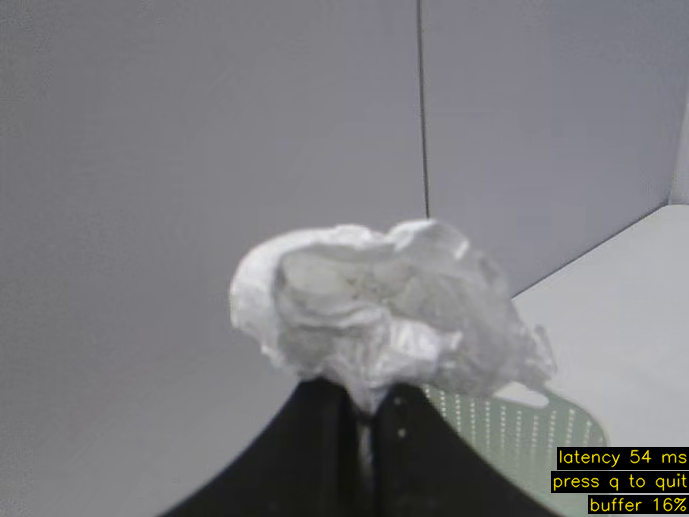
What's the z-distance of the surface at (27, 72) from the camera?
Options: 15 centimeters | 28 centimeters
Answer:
28 centimeters
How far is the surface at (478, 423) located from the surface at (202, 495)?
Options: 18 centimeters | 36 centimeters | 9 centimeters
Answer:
36 centimeters
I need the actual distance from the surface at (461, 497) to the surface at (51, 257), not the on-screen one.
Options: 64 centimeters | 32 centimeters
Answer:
32 centimeters
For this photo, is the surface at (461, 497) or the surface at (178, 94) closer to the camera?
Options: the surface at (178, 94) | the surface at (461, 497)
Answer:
the surface at (461, 497)
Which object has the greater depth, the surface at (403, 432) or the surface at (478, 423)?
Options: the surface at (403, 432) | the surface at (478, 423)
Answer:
the surface at (478, 423)
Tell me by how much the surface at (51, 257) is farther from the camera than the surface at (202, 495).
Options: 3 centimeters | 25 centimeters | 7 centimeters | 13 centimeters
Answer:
25 centimeters
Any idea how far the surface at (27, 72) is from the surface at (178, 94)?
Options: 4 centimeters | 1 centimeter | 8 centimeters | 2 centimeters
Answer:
8 centimeters
